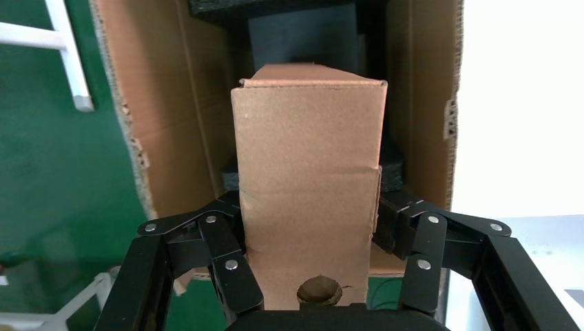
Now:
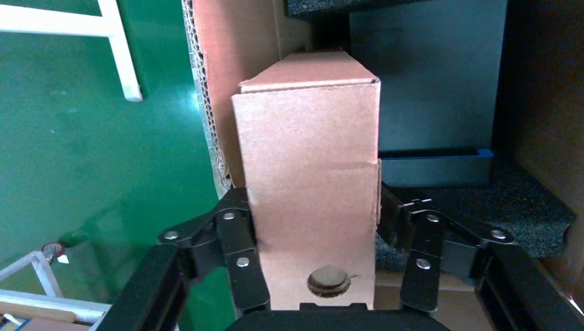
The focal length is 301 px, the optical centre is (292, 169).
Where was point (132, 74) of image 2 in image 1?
[83, 84]
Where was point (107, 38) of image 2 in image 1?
[58, 51]
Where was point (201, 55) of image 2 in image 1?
[104, 22]
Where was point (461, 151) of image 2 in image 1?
hidden
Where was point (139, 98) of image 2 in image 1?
[90, 108]
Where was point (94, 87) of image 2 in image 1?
[43, 98]
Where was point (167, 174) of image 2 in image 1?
[118, 183]
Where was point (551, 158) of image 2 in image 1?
[397, 123]
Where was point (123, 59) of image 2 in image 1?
[75, 71]
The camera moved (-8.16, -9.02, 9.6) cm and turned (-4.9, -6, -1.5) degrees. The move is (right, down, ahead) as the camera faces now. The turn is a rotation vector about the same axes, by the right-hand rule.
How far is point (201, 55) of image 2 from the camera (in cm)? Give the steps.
Match in image 1: (104, 22)
Lens distortion: small
Corrected for the turn = (104, 22) rotated by (4.9, 6, 1.5) degrees = (142, -6)
Shift in y = -6 - 55 = -61 px
Pixels from centre = -6 - 169 = -175 px
Depth = (focal length * move down - pixels from centre * move ahead) / shift = (301 * (-9.02) - (-175) * 9.6) / (-61) = (-2715.02 - (-1680)) / (-61) = -1035.02 / (-61) = 17.0 cm
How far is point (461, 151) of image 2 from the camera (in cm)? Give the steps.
Match in image 1: hidden, so can't triangulate
Estimated depth ~ 38.3 cm
